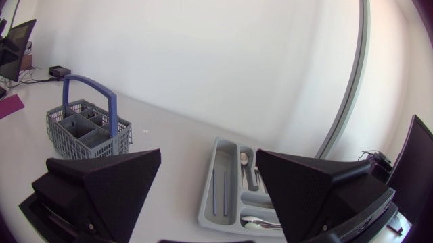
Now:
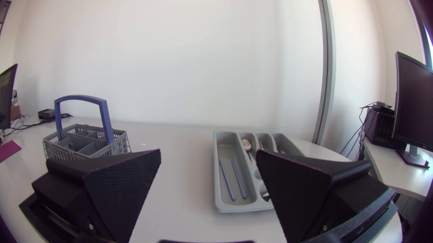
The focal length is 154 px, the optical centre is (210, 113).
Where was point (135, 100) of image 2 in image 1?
[148, 81]
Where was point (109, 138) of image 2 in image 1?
[113, 131]
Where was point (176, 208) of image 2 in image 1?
[161, 210]
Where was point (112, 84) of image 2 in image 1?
[129, 59]
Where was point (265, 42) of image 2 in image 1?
[293, 58]
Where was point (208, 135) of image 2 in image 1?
[211, 136]
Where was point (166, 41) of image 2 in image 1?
[193, 30]
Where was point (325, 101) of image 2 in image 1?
[332, 137]
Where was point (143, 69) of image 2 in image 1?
[162, 53]
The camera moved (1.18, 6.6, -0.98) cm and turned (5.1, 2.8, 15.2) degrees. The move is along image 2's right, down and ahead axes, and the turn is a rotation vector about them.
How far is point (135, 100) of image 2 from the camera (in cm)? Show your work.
In image 1: (148, 81)
Lens distortion: too large to triangulate
Depth by eye ≈ 78.5 cm
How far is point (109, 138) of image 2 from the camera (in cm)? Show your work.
In image 1: (113, 131)
Lens distortion: too large to triangulate
Depth by eye ≈ 26.7 cm
